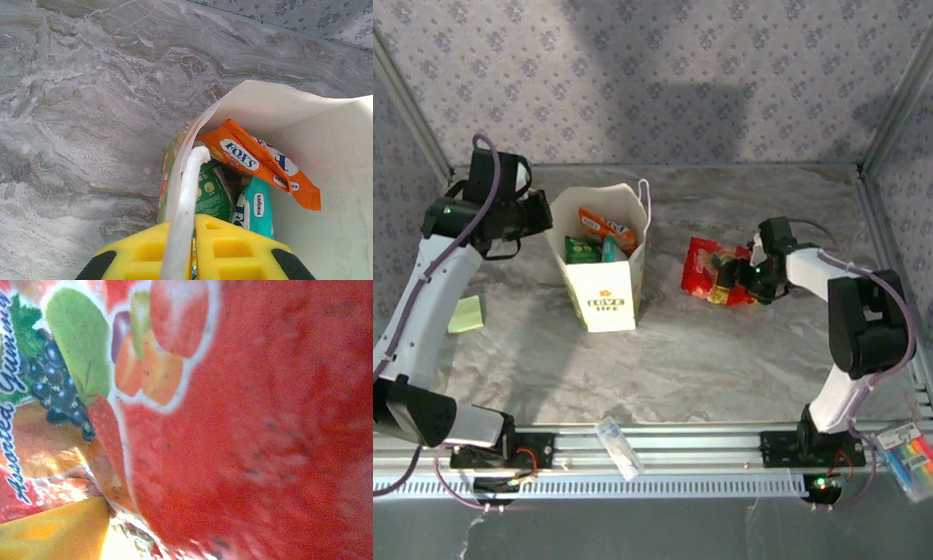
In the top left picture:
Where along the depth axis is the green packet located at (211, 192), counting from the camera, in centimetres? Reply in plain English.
Its depth is about 25.0 centimetres.
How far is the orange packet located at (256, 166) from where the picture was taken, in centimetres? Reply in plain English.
Depth: 21.6 centimetres.
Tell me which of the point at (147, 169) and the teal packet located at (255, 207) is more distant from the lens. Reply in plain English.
The point at (147, 169) is deeper.
